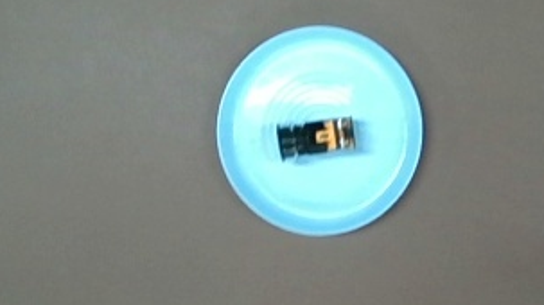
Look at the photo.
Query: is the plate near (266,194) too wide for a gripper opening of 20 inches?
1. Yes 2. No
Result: 2.
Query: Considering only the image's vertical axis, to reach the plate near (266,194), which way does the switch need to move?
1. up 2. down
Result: 2.
